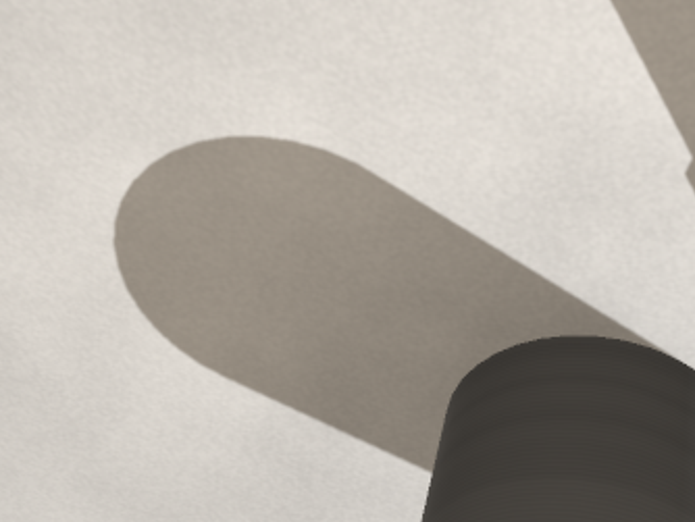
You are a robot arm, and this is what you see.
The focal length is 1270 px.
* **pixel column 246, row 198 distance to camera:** 13.9 cm
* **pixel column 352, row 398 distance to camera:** 15.7 cm
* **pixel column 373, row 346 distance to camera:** 15.0 cm
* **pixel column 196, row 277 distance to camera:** 14.9 cm
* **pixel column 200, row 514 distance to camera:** 18.0 cm
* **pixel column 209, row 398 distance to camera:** 16.3 cm
